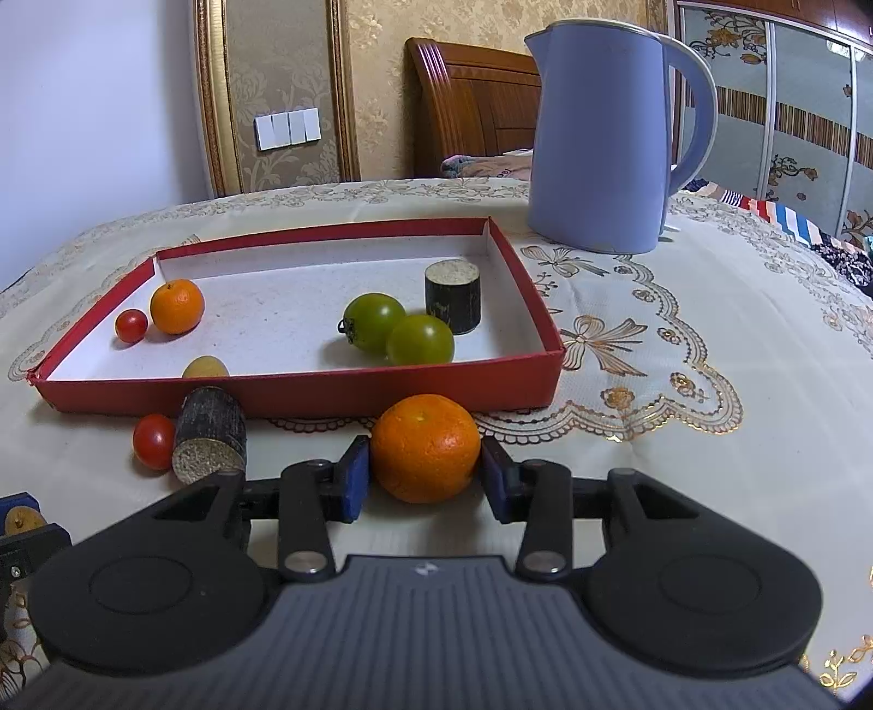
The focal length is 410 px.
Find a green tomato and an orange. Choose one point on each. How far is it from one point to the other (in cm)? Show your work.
Green tomato: at (419, 338), depth ~ 19.5 cm
Orange: at (425, 442), depth ~ 12.3 cm
Difference in the image plane ~ 3.4 cm
Depth difference = 19.5 - 12.3 = 7.2 cm
Total distance = sqrt(difference in the image plane**2 + depth difference**2) = sqrt(3.4**2 + 7.2**2) = 8.0 cm
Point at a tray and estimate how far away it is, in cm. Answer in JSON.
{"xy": [277, 291], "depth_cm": 30.2}
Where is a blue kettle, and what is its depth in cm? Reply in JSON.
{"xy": [604, 181], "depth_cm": 32.9}
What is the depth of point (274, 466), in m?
0.169
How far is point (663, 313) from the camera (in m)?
0.260
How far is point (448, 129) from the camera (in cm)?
110.5
